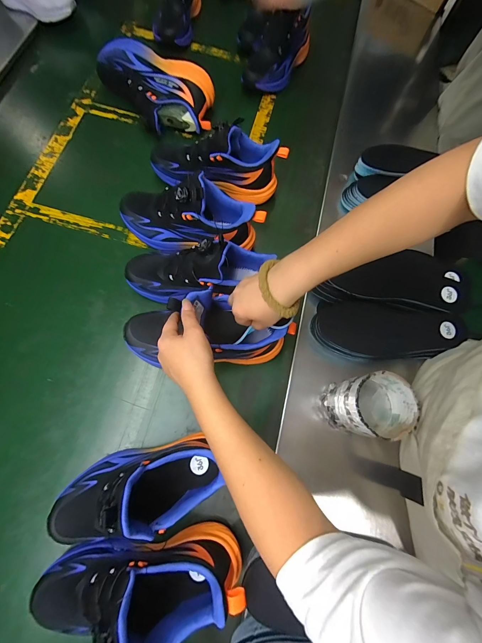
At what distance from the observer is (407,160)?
0.553 metres

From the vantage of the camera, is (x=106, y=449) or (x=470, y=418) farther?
(x=106, y=449)

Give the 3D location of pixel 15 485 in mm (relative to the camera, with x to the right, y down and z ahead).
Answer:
(-340, 248, 421)

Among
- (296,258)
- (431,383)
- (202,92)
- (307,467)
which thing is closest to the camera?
(296,258)

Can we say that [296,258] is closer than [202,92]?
Yes

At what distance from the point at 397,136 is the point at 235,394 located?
1252mm

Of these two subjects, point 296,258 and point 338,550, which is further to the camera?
point 296,258

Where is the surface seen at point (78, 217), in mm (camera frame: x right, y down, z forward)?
(-325, -209, 560)

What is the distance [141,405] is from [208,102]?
652 millimetres

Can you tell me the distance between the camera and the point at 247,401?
47.8 centimetres

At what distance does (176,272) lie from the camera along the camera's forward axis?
1.495 feet

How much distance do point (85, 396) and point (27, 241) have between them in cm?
32.8

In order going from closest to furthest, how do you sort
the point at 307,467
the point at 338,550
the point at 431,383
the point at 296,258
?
the point at 338,550
the point at 296,258
the point at 431,383
the point at 307,467

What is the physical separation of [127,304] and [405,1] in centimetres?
109.4

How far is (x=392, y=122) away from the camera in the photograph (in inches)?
42.27

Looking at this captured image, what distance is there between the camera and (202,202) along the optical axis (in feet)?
1.446

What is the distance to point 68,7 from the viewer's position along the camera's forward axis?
66.0 cm

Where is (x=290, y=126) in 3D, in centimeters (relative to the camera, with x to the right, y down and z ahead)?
(11.5, -45.5, 65.2)

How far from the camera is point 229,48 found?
757 mm

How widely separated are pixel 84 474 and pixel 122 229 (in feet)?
1.420

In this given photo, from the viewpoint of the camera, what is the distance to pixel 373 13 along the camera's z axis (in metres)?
0.802

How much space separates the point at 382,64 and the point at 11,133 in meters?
1.102

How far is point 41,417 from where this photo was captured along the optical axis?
1.472 feet
